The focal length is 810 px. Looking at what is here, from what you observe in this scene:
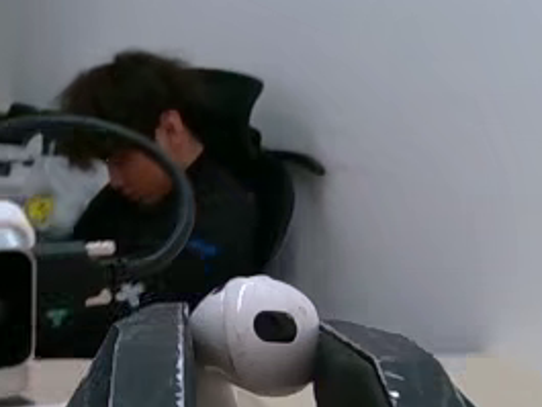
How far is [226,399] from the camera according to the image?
0.107 metres

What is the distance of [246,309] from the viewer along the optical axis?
0.099 metres

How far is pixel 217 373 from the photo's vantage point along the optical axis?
10.1cm

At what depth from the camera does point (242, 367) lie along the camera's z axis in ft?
0.318

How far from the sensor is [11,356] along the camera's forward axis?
224 mm

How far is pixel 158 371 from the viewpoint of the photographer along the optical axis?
0.248ft
